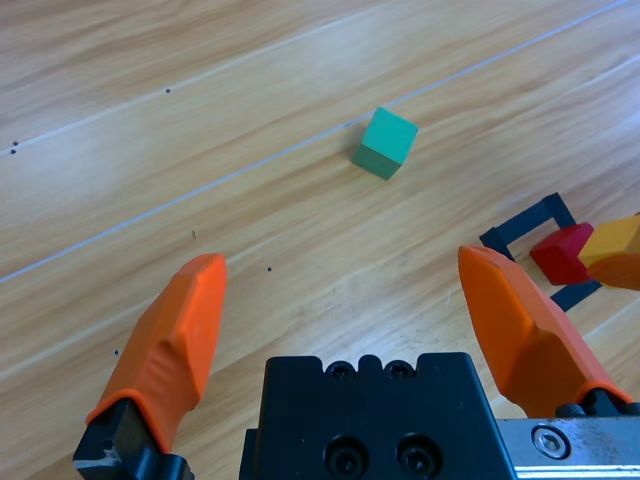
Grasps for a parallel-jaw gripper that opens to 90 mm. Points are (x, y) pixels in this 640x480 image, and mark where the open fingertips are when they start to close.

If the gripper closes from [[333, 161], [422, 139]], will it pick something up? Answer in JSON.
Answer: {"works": true}

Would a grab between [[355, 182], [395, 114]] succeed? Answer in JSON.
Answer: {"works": true}

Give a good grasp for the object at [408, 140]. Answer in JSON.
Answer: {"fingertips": [[349, 134], [409, 165]]}

